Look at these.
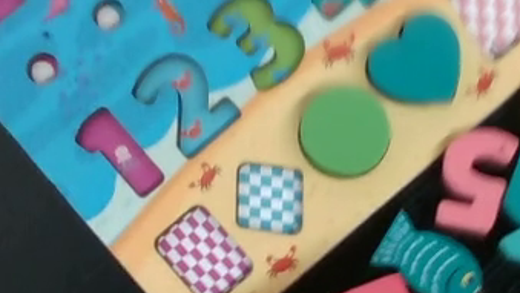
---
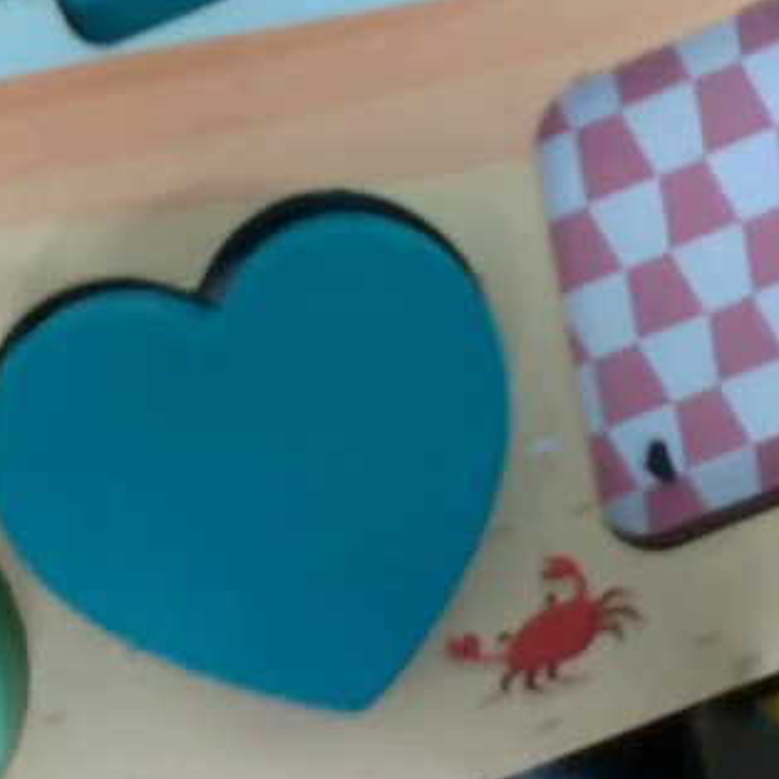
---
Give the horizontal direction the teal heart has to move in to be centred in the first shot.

Left.

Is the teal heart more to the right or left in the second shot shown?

Left.

